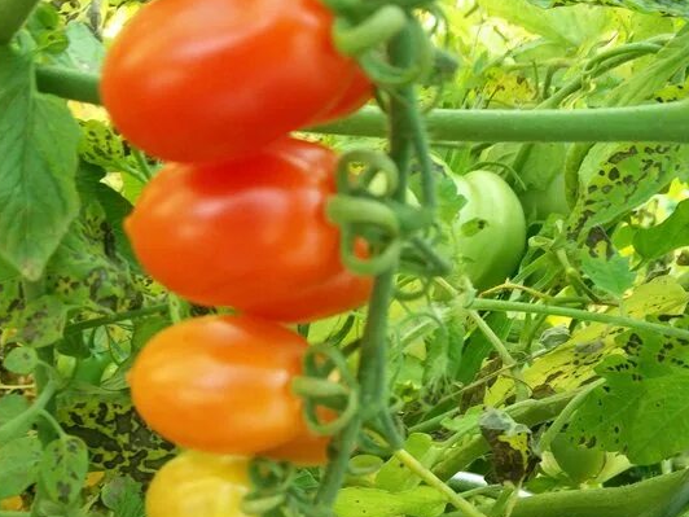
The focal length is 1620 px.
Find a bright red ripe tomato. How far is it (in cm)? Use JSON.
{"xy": [228, 65], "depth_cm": 23.7}
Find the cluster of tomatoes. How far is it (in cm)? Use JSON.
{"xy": [222, 367], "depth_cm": 25.7}
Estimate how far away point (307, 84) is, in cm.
23.7
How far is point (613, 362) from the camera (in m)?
0.398
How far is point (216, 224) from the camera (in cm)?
25.1
